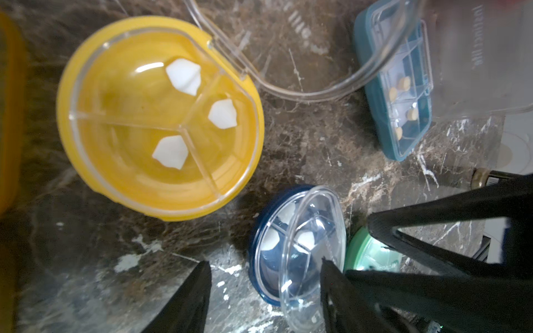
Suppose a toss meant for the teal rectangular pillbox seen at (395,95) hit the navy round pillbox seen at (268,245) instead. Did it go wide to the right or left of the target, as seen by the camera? left
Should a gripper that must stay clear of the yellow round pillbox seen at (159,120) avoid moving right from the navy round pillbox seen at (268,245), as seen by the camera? no
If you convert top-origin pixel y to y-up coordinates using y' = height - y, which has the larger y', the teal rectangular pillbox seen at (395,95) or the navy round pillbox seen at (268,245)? the teal rectangular pillbox
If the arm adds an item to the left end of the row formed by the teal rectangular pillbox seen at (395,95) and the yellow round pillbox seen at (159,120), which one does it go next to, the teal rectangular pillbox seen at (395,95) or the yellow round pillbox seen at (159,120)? the yellow round pillbox
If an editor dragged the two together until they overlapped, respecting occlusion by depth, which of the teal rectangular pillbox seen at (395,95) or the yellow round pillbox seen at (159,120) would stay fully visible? the yellow round pillbox
